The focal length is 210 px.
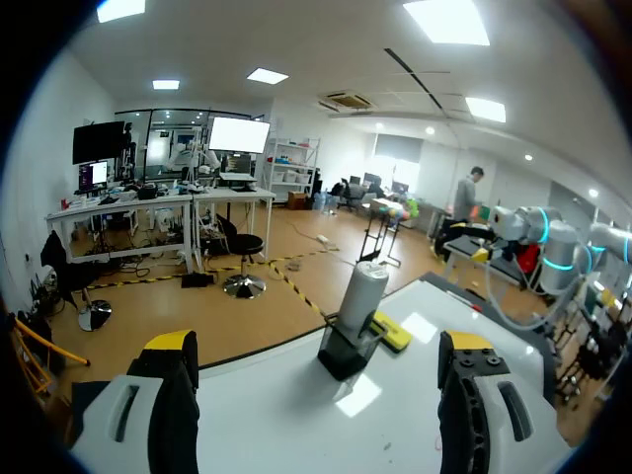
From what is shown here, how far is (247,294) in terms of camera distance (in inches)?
64.35

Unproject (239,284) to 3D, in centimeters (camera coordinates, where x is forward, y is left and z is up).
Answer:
(172.1, 71.9, -35.7)

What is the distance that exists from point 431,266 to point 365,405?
3.203 m

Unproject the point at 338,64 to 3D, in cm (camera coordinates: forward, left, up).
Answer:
(205.1, -23.1, 244.2)

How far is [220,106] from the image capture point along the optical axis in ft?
13.022

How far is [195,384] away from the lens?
6.2cm

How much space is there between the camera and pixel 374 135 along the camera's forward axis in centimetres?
518.3

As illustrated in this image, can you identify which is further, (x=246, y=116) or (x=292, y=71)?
(x=246, y=116)

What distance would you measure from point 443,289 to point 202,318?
148.8 cm

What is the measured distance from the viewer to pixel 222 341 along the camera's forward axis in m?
1.157

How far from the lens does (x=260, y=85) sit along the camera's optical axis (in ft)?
10.000

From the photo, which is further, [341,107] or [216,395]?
[341,107]

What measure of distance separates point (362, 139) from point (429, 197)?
2.591 m

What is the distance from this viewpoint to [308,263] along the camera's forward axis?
7.846 ft

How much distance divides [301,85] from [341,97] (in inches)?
32.12

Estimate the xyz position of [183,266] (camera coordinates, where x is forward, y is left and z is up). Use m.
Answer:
(1.776, 1.394, -0.220)

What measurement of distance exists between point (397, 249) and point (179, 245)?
3.201 meters

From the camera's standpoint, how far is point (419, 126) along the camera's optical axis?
3715 mm

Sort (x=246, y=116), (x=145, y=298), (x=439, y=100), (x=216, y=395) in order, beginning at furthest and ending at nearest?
(x=246, y=116) > (x=439, y=100) > (x=145, y=298) > (x=216, y=395)

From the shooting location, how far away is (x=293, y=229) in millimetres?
3355

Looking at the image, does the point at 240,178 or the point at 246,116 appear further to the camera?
the point at 246,116

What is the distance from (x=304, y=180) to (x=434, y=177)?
3.080 meters

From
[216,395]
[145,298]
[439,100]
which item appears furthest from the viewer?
[439,100]
